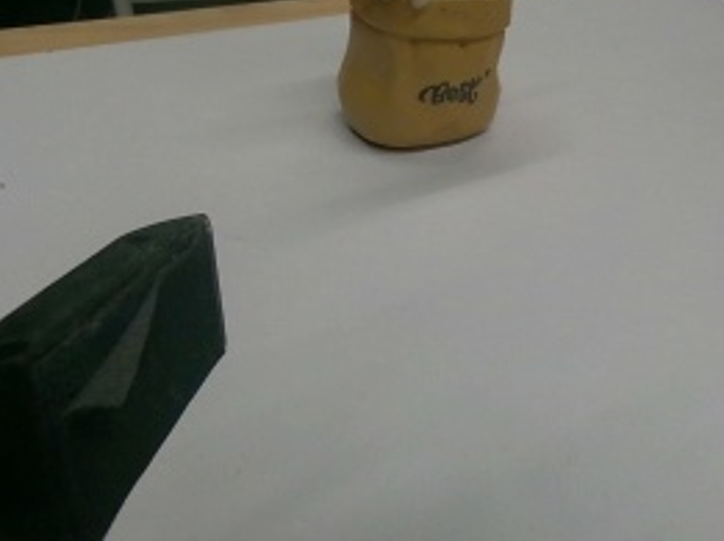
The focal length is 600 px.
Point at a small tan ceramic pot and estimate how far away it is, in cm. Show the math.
Location: (417, 76)
Edge pixels: (349, 42), (497, 62)
Size in the image = √((497 − 349)² + (62 − 42)²) = 149 px
Actual size ≈ 7.2 cm
Depth = focal length × actual size ÷ size in the image = 600 × 7.2 ÷ 149 = 29.0 cm
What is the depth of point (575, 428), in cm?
18.7
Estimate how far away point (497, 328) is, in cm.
21.7
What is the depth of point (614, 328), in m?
0.223
